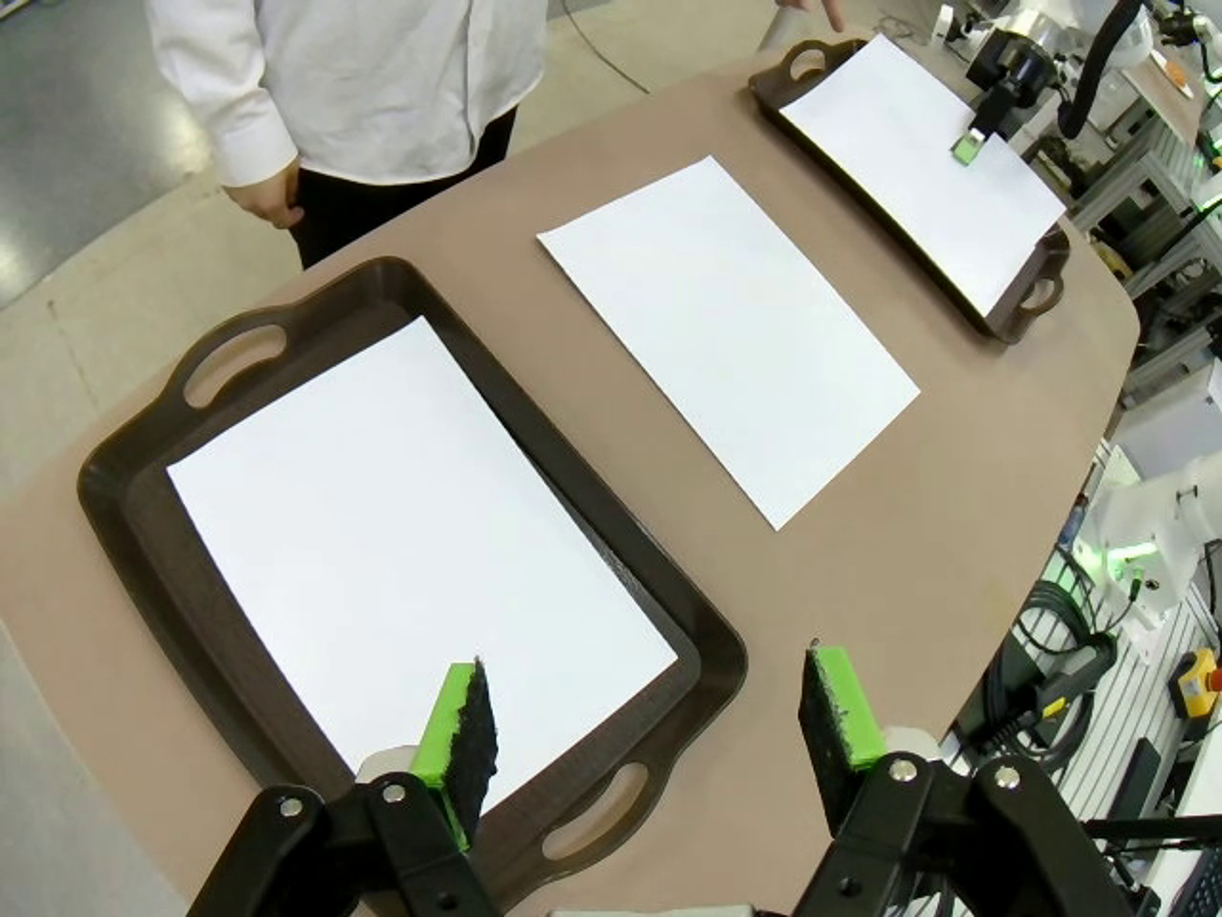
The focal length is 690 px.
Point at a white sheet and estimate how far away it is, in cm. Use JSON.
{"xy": [881, 115], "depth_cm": 65.0}
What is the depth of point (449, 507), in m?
0.438
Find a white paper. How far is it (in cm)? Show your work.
Location: (787, 386)
Edges: (630, 194), (848, 461)
Size in the image = sqrt((848 - 630)^2 + (461 - 194)^2) = 345 px
Real size ≈ 29.2 cm
Distance = focal length * real size / size in the image = 690 * 29.2 / 345 = 58.4 cm
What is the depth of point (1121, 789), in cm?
66.6
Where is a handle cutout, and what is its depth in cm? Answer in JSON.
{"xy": [569, 839], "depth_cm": 38.7}
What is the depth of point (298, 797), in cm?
9.2
